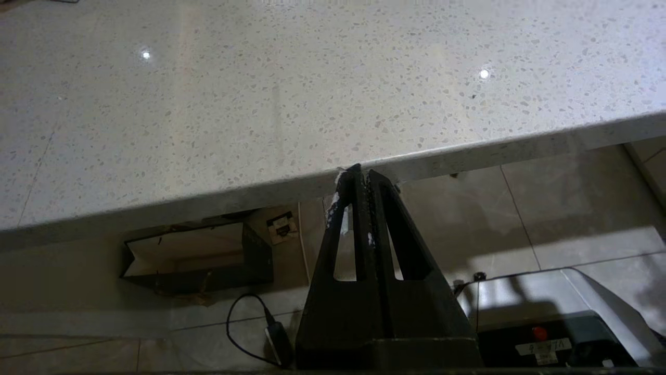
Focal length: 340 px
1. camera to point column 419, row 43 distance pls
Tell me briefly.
Point column 419, row 43 has a depth from the camera of 24.6 cm.
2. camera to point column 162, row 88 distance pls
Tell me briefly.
Point column 162, row 88 has a depth from the camera of 26.4 cm.
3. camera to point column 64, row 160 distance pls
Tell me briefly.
Point column 64, row 160 has a depth from the camera of 25.5 cm.
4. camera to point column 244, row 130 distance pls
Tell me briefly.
Point column 244, row 130 has a depth from the camera of 24.1 cm.
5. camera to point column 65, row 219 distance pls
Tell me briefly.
Point column 65, row 219 has a depth from the camera of 23.6 cm.
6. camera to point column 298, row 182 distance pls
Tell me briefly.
Point column 298, row 182 has a depth from the camera of 22.6 cm.
